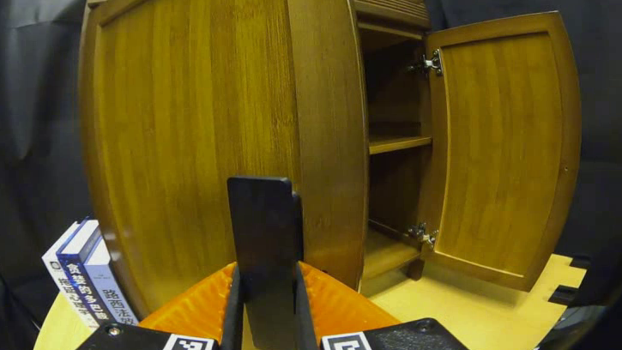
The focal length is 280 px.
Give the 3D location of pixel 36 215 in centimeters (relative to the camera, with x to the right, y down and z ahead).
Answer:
(-64.3, 14.9, 40.4)

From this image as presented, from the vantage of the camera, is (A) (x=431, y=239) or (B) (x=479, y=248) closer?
(B) (x=479, y=248)

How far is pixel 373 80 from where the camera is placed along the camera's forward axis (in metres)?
0.583

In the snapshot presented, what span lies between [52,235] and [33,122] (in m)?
0.330

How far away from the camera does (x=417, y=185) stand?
544 mm

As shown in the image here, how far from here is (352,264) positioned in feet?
0.430

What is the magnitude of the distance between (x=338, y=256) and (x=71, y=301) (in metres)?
0.416

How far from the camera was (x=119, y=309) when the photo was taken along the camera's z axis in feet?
0.903

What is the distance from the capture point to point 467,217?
442 millimetres

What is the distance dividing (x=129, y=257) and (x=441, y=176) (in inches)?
19.61

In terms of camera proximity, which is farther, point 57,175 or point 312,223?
point 57,175

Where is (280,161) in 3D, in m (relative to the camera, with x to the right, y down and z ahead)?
(-0.015, -0.007, 0.129)

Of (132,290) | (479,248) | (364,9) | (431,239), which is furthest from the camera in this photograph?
(431,239)

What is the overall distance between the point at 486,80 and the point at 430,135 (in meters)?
0.163

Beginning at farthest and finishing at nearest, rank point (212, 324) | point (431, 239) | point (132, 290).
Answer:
point (431, 239) > point (132, 290) > point (212, 324)

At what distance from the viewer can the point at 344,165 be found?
121mm

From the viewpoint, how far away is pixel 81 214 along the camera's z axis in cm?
49.9

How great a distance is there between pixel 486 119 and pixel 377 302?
44.0cm

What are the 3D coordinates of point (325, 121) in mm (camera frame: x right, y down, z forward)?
(7, -26, 119)

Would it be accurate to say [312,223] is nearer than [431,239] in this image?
Yes

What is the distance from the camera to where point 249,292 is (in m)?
0.114

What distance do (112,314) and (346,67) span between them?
44.7 cm

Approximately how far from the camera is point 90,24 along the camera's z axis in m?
0.167
